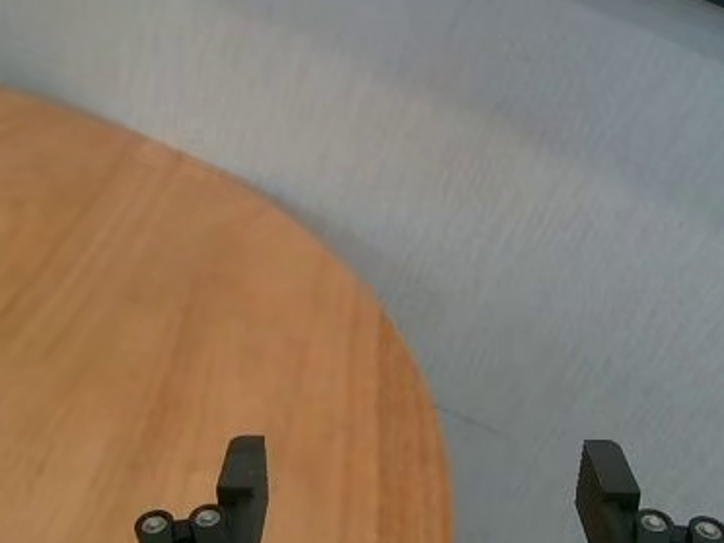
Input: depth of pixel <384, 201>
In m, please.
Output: About 0.57 meters
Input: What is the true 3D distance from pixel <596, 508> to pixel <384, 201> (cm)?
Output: About 43 centimeters
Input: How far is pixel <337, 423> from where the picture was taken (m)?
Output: About 0.39 meters
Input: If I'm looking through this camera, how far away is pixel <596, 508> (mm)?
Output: About 155 millimeters
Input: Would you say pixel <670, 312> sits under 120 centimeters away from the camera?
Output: Yep
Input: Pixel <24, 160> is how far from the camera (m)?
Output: About 0.51 meters
